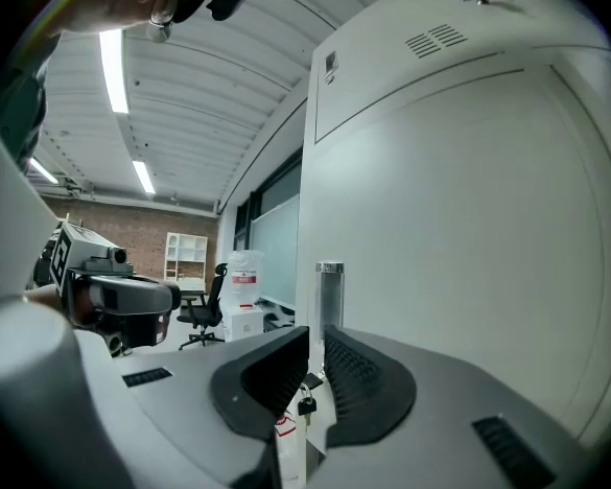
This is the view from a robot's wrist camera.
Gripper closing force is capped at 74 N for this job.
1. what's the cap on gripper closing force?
The closing force is capped at 74 N.
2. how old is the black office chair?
can't tell from the photo
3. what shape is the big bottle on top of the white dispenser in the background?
roughly cylindrical
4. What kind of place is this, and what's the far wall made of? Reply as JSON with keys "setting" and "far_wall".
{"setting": "indoor office or workshop", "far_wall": "brick"}
5. For the spot at column 328, row 288 and the spot at column 232, row 305, whose distance to the camera is larger?
The spot at column 232, row 305.
6. Estimate the distance from the camera to the door at column 451, row 220. (in millimetres) A rough figure will do.
About 80 mm.
